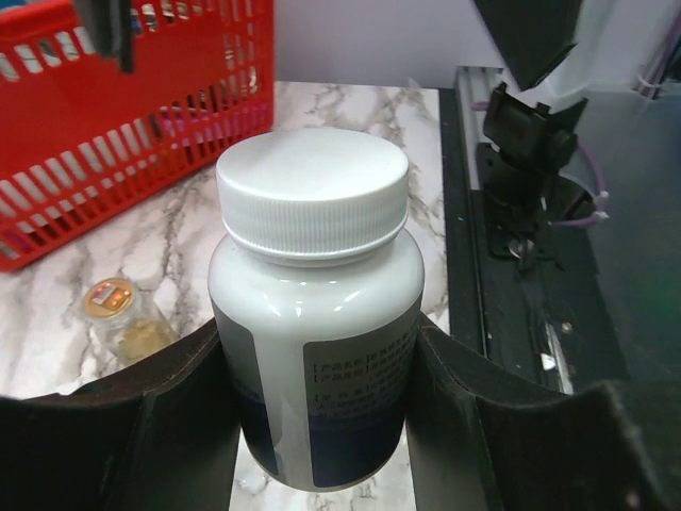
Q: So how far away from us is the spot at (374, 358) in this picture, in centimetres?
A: Somewhere near 8.8 cm.
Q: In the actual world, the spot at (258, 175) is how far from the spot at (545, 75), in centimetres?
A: Approximately 7.2 cm.
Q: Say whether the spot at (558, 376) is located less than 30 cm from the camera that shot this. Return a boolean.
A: False
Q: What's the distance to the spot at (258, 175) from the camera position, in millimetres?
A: Roughly 77 mm.
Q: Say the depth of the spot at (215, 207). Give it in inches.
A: Looks like 20.2 in.
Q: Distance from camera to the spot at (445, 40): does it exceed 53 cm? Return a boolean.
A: True
